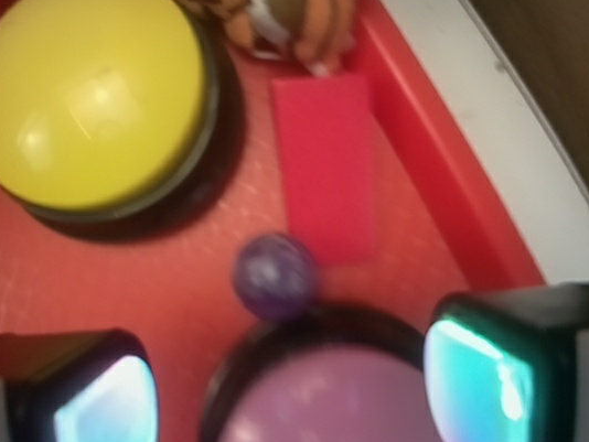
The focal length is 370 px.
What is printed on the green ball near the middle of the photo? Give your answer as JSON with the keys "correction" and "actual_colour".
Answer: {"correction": "The ball near the middle is not green, and no print can be made out on it.", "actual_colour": "purple"}
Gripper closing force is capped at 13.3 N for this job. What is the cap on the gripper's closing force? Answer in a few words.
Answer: 13.3 N
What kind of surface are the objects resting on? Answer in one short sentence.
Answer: They are resting on a red, lightly textured surface with a raised edge.
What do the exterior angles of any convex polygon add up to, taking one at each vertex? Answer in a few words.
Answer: 360 degrees
In this picture, how far from the camera is the yellow button at x=84, y=88? Answer in cm. No need to be exact. Leave out the unit.
Answer: 9
Measure how far the small red block at x=321, y=162 and the spot at x=407, y=279 are from each other. Answer in cm. No need to be exact. Leave out the unit.
Answer: 5
Quick one: depth of the pale pink-topped button at x=327, y=420? Answer in cm. No need to be exact. Leave out the unit.
Answer: 9
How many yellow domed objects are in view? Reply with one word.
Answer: One
